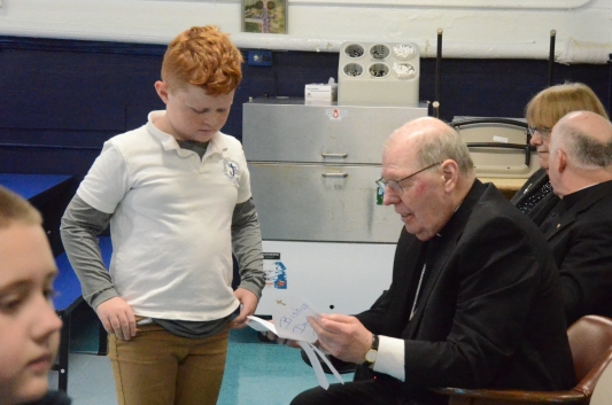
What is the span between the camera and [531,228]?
258 cm

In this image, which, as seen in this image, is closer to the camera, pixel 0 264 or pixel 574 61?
pixel 0 264

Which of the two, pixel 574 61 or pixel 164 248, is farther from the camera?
pixel 574 61

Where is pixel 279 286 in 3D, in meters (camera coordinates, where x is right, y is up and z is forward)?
(-0.14, -0.43, 5.29)

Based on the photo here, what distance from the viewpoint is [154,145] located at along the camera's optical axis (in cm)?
257

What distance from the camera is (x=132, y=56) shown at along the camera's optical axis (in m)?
5.86

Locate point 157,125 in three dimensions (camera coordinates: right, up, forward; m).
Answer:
(-0.37, 0.19, 2.61)

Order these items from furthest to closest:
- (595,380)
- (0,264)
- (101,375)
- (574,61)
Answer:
(574,61), (101,375), (595,380), (0,264)

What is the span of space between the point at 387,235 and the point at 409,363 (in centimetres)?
278

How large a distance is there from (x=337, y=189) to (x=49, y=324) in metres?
4.21

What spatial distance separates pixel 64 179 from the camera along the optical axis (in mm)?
5730

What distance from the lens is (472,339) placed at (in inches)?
97.1

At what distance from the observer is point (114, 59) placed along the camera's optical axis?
5.87 metres

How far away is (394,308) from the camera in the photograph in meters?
2.97

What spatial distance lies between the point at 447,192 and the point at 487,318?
1.22ft

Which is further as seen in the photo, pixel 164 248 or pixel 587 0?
pixel 587 0

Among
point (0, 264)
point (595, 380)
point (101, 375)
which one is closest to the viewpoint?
point (0, 264)

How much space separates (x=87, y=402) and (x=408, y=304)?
79.9 inches

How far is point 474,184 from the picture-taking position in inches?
108

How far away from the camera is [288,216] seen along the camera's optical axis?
206 inches

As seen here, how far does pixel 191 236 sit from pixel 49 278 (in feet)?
4.97

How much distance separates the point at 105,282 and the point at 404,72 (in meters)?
2.99

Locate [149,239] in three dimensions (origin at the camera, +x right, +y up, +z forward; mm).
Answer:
(-386, -91, 2560)
